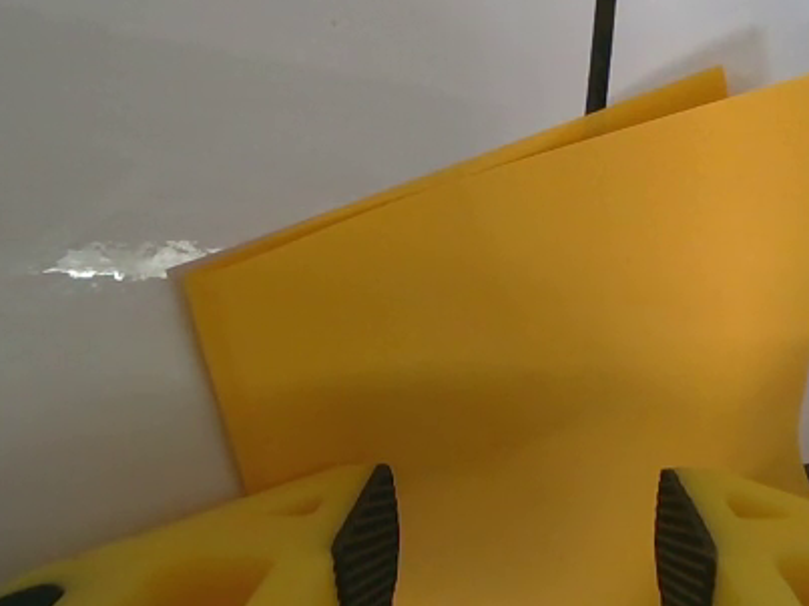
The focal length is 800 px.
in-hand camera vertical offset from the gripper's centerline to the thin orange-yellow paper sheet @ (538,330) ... up: 1 cm
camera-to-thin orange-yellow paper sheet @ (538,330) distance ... 11 cm
